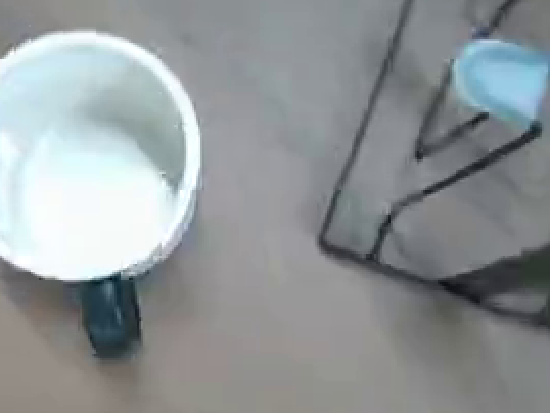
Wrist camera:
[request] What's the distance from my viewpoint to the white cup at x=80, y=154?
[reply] It's 0.368 m away.
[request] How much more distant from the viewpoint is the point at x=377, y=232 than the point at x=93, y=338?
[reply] It's 0.079 m deeper.
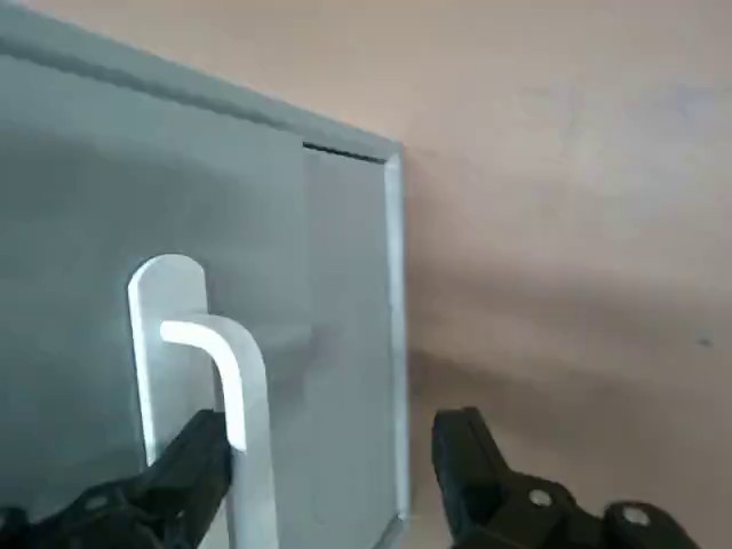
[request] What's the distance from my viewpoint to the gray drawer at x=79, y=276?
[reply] It's 0.134 m away.
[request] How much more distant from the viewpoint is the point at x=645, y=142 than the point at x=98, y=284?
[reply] It's 0.156 m deeper.
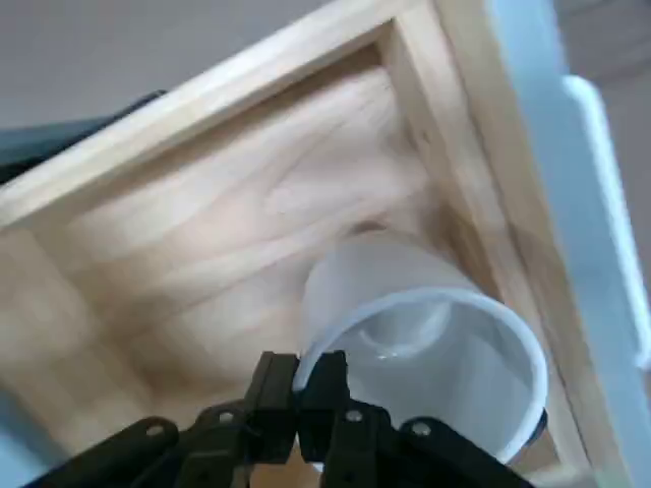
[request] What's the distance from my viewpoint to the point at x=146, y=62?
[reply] It's 0.391 m away.
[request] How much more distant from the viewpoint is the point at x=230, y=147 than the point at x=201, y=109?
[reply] It's 0.090 m deeper.
